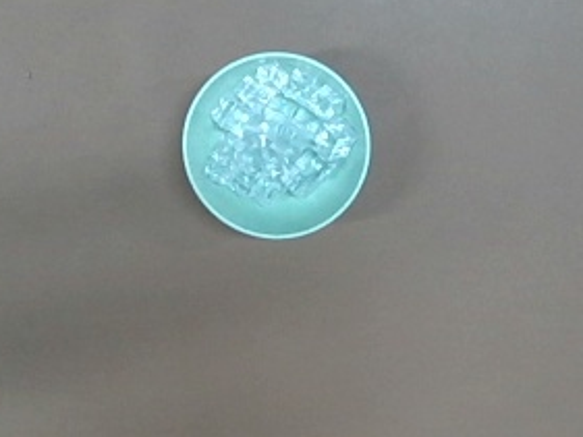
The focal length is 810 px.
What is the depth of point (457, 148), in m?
0.617
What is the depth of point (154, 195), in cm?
63.4
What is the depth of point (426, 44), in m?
0.603
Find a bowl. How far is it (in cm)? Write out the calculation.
Pixel: (198, 156)
Endpoints: (183, 146), (372, 146)
Apparent size = 372 - 183 = 189 px
Real size: about 13.6 cm
Depth = focal length * real size / apparent size = 810 * 13.6 / 189 = 58.3 cm
